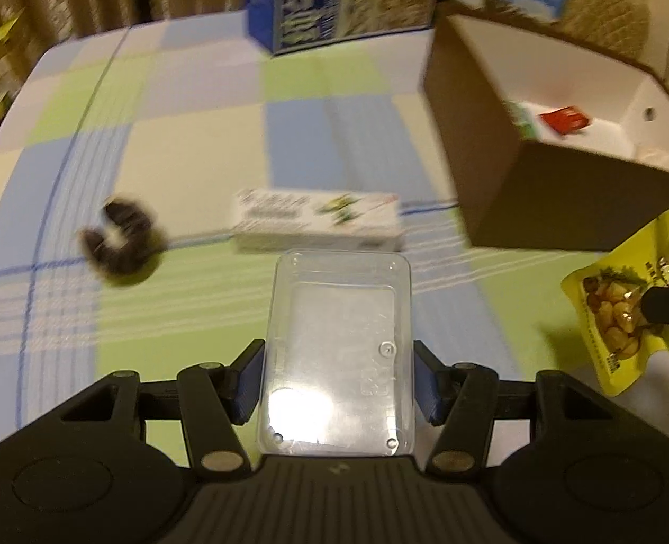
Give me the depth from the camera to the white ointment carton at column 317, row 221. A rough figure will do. Roughly 287 millimeters from the viewpoint.
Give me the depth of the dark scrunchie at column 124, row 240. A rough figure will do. Roughly 266 millimeters from the viewpoint.
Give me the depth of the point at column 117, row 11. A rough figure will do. Roughly 1065 millimeters from the viewpoint.
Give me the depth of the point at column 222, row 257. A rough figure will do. Roughly 294 millimeters from the viewpoint.
